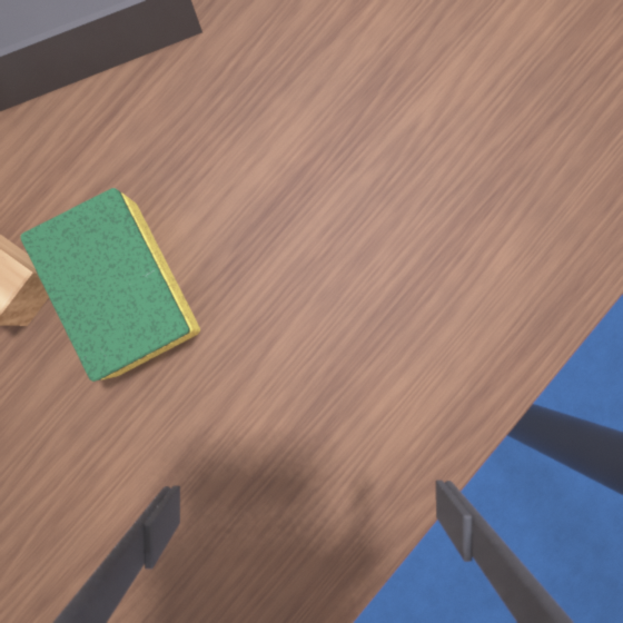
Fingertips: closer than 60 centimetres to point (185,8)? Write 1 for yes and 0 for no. 1
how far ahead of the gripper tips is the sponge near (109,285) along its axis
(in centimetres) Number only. 9.6
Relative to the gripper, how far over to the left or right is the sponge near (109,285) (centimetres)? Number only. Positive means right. -11.1
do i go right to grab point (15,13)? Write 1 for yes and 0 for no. 0
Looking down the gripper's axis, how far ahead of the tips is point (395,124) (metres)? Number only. 0.127
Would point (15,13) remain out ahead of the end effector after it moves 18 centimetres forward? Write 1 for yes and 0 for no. 0
